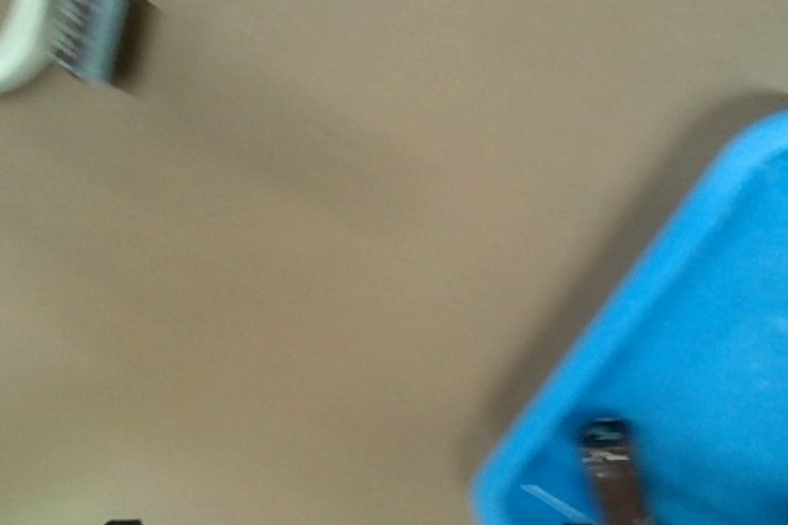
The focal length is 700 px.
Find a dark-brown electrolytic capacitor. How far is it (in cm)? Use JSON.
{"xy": [609, 449], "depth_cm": 34.4}
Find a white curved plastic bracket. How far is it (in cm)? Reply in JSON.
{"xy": [17, 53], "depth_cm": 35.5}
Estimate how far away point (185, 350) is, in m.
0.417
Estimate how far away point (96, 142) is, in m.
0.383
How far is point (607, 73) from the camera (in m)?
0.310
